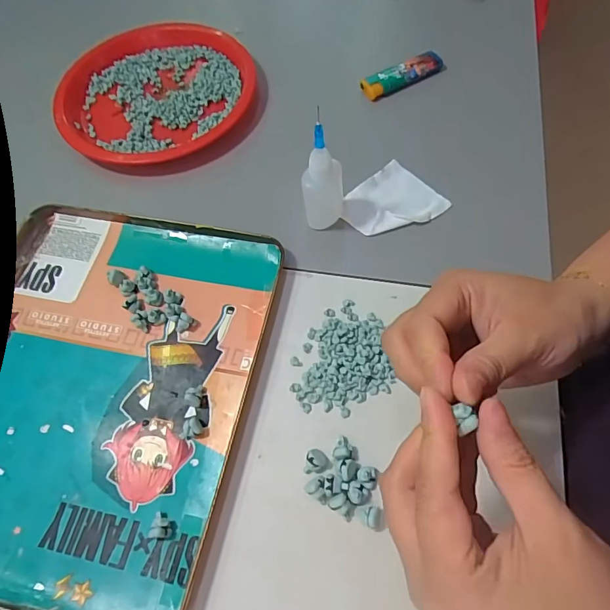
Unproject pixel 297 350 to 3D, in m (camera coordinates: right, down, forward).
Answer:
(-0.005, 0.031, 0.302)

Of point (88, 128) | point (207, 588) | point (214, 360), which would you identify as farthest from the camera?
point (88, 128)

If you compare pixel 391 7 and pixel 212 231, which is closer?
pixel 212 231

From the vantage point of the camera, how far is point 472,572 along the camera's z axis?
0.15 metres

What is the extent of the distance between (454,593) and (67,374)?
0.27 m

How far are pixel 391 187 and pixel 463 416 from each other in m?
0.23

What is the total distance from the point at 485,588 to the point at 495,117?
2.383ft

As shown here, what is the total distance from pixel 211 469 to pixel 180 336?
9.4cm

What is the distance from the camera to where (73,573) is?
249mm

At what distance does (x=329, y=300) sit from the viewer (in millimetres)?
318

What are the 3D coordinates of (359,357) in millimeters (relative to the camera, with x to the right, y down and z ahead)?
(36, 34, 288)

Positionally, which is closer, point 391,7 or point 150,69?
point 150,69

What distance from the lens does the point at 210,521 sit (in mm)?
258

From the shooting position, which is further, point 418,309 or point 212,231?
point 212,231

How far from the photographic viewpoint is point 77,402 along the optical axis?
0.29 metres

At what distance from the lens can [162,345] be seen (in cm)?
30.9

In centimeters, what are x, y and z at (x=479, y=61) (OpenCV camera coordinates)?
(23.5, -32.7, 59.4)

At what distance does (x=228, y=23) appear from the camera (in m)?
0.56

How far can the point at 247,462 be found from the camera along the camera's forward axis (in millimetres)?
272

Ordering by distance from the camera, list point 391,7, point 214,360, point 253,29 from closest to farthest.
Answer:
point 214,360, point 391,7, point 253,29

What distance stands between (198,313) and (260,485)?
0.13m

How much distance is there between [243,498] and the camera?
0.26 metres
